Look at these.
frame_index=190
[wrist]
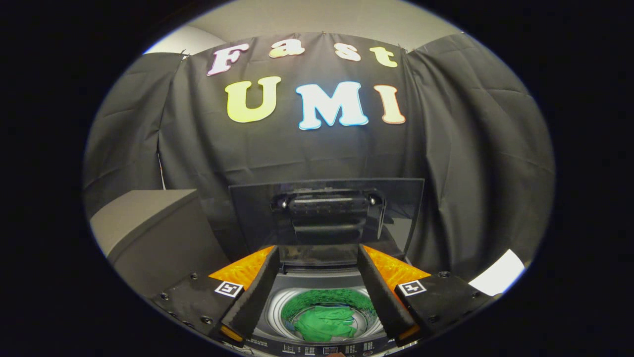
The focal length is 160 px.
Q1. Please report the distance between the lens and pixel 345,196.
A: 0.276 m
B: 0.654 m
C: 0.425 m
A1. A

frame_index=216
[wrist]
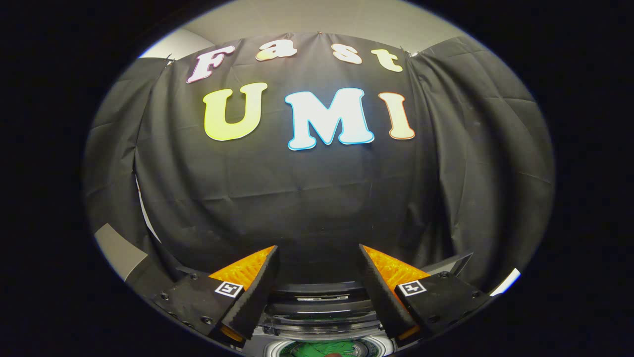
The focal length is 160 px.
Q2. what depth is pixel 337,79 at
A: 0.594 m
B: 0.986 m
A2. A

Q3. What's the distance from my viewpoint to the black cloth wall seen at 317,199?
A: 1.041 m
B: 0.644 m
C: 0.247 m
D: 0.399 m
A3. B

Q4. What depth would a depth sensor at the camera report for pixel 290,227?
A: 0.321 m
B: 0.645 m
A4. B

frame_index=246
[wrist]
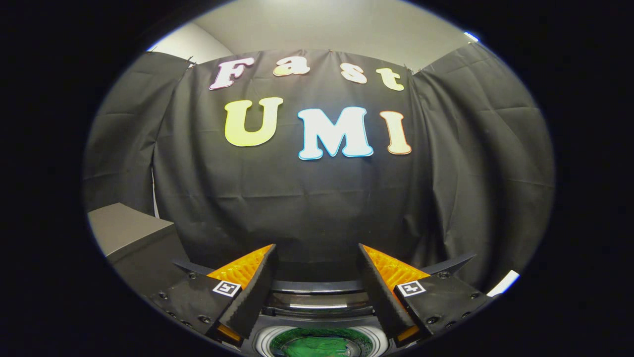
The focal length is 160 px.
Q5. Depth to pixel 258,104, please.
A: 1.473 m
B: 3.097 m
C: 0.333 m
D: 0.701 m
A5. D

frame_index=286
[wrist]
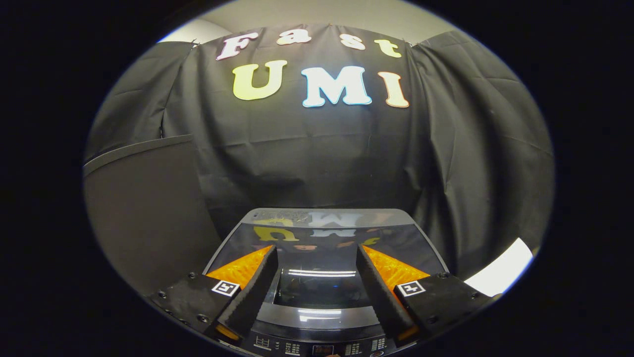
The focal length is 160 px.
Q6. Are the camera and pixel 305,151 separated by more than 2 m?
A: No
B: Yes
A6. A

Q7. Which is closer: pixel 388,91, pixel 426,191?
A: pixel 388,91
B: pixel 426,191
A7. A

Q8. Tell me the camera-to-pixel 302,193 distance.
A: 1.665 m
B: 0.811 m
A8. B

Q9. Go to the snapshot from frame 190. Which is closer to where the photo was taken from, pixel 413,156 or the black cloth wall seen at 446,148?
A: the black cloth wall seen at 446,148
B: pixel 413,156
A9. A

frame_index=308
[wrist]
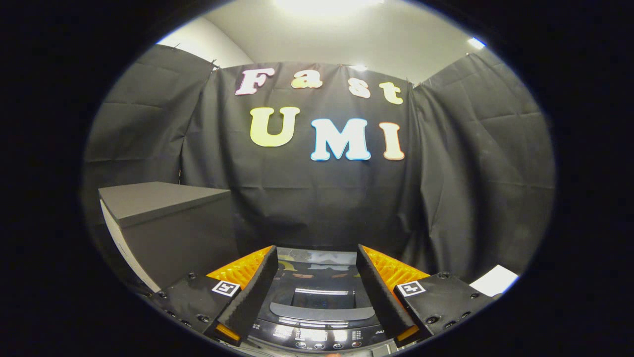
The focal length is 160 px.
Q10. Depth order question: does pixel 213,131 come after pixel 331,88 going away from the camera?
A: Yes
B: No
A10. B

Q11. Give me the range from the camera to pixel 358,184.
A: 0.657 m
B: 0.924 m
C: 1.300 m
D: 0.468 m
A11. B

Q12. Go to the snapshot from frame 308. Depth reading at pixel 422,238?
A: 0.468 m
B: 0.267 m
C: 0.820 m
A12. C

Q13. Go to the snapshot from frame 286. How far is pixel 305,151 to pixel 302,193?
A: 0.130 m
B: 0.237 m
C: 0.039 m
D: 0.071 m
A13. B

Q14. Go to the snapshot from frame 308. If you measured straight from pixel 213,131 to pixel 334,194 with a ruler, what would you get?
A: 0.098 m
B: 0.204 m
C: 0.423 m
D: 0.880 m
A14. D

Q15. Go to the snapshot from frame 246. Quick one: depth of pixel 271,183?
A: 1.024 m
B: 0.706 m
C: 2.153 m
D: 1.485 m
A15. B

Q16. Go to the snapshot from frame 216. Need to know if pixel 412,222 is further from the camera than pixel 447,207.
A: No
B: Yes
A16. B

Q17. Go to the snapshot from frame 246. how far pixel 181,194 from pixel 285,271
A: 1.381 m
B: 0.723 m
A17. B

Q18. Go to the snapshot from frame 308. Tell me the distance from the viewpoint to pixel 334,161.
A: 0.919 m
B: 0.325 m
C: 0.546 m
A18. A

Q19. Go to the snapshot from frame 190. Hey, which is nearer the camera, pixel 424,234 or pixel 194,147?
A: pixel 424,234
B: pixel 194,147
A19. B

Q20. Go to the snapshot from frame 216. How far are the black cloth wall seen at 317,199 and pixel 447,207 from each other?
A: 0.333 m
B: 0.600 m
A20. B

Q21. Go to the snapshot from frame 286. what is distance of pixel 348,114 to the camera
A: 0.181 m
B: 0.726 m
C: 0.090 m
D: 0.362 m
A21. B

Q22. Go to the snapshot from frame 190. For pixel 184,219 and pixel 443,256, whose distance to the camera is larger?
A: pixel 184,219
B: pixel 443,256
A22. B

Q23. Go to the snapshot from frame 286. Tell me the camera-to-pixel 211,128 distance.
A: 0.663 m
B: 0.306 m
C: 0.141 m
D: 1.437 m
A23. A

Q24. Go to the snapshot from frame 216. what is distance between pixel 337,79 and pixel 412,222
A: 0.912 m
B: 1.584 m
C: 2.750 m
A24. A

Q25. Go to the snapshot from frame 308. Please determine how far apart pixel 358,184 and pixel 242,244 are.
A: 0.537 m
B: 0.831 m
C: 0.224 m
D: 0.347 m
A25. B

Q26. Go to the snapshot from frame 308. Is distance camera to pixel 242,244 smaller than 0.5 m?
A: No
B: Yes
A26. A

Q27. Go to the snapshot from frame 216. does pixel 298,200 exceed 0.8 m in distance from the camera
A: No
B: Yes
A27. A

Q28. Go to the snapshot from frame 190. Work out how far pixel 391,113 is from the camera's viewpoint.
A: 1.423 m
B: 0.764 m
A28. B

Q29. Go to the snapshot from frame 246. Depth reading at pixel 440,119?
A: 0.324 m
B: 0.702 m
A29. B

